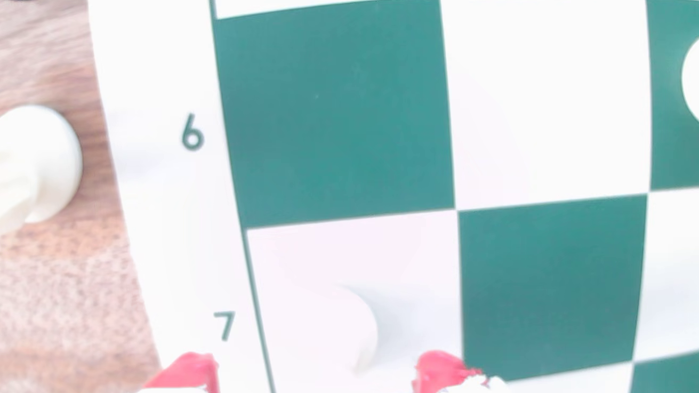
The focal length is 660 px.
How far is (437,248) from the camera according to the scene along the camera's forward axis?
11.4cm

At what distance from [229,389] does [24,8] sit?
3.31 inches

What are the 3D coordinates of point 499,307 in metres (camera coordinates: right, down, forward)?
(0.028, 0.020, 0.117)

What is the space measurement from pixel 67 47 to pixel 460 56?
67mm

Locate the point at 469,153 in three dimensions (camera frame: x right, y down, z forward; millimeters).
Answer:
(20, -7, 108)

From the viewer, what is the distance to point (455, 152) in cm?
10.8

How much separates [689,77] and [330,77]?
0.06 metres

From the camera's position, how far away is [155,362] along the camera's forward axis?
0.12m

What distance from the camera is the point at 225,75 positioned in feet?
0.34

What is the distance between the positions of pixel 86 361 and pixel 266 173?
2.22 inches

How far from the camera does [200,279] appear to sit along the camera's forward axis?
116 mm

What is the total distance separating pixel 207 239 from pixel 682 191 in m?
0.09

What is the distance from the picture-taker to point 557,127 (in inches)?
4.21

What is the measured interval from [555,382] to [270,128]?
0.244ft

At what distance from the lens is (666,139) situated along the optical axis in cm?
10.7

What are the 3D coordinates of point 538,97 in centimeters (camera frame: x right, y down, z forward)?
(3.1, -1.7, 10.5)

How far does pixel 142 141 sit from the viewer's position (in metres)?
0.11

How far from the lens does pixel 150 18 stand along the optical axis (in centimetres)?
10.1
